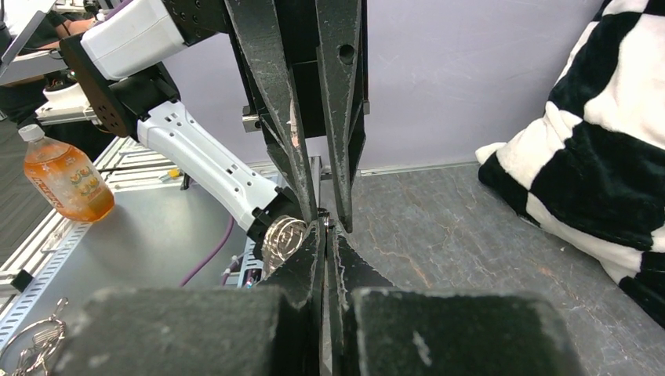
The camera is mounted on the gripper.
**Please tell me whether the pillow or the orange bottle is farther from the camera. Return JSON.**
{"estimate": "orange bottle"}

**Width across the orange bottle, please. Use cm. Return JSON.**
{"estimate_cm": 10.4}

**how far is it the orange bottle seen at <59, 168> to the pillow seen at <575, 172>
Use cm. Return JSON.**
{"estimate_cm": 82.5}

